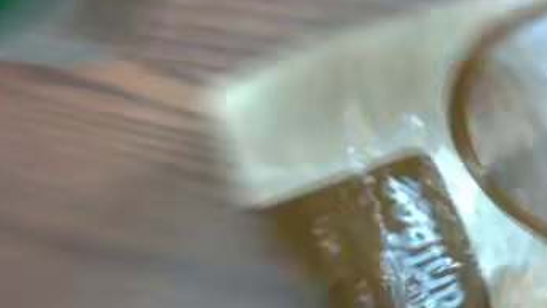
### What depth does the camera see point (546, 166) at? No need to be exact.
Point (546, 166) has a depth from the camera of 0.19 meters.

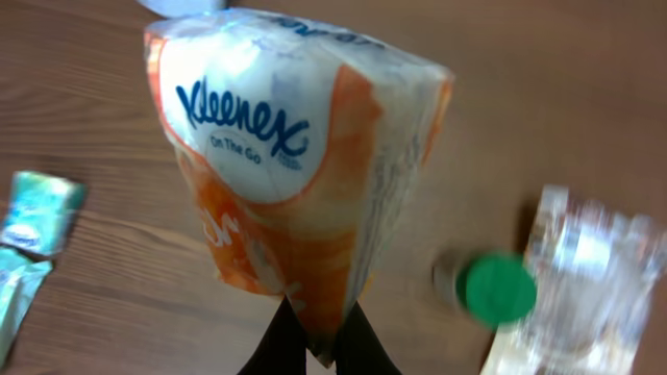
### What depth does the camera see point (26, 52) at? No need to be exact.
Point (26, 52) has a depth from the camera of 0.36 meters.

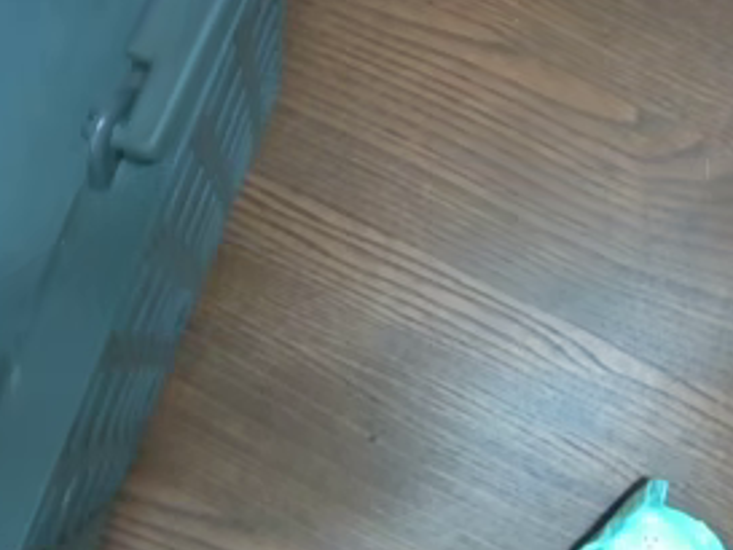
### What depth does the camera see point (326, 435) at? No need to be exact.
Point (326, 435) has a depth from the camera of 0.44 meters.

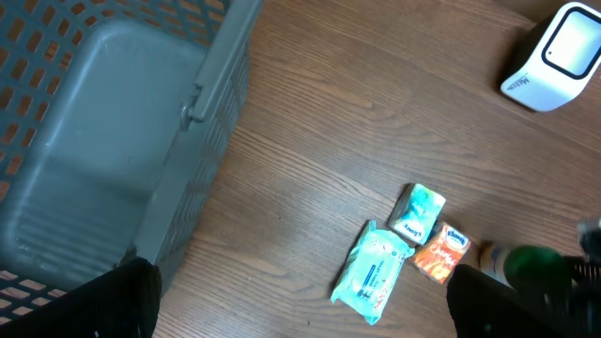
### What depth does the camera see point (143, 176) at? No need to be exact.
Point (143, 176) has a depth from the camera of 0.41 meters.

